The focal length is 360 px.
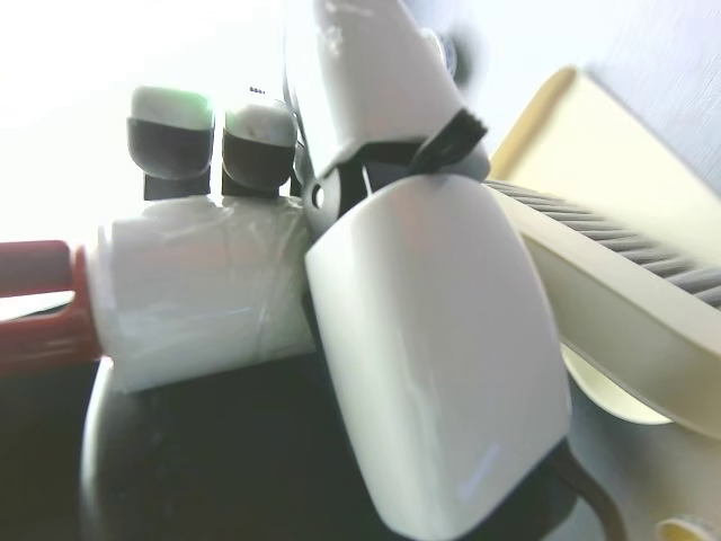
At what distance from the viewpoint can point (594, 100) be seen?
17.7 centimetres

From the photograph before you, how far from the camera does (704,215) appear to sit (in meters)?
0.15

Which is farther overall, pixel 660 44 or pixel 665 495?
pixel 665 495

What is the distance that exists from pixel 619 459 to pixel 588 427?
0.03 meters

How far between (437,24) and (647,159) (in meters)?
0.18

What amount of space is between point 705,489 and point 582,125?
0.22 meters

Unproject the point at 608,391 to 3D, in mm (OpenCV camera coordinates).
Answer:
(158, 65, 224)

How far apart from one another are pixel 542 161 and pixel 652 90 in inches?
2.77

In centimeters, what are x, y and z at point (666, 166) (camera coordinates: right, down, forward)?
(13.6, -5.6, 15.3)

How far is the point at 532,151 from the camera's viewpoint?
22.3 cm

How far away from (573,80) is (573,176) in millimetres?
51

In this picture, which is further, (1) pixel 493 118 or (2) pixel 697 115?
(1) pixel 493 118

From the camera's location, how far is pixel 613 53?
0.531 ft

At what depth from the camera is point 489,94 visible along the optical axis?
237mm

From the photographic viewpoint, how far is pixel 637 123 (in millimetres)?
160

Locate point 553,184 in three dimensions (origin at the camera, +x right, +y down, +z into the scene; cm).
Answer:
(11.7, -6.5, 21.6)

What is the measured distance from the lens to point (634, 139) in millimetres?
163

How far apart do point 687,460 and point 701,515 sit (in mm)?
37

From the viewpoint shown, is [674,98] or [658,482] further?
[658,482]

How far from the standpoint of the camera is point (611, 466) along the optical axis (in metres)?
0.26

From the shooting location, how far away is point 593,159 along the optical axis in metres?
0.19
